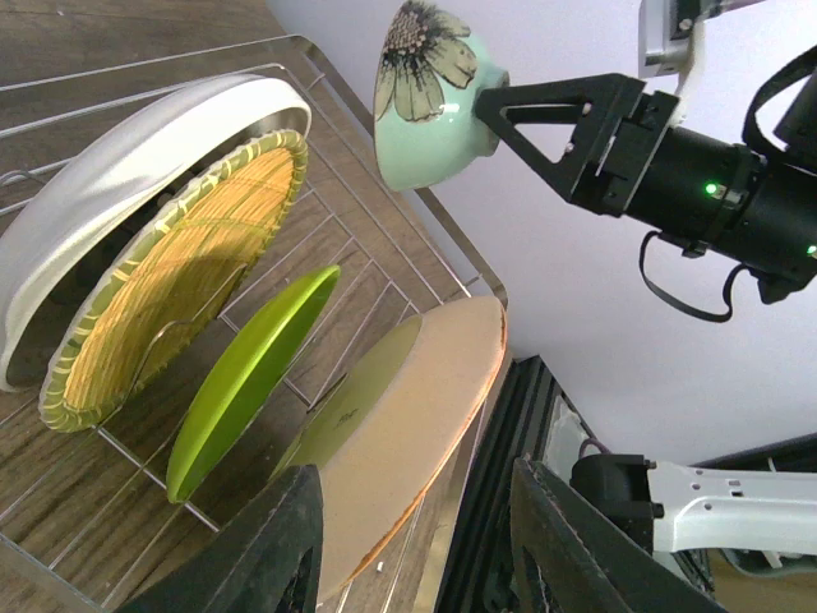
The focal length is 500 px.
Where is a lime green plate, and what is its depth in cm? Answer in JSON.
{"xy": [231, 396], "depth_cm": 20.5}
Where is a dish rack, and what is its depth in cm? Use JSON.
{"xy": [92, 529], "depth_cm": 25.6}
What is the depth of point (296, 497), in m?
0.078
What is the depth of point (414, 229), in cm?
65.9
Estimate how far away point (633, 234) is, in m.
0.652
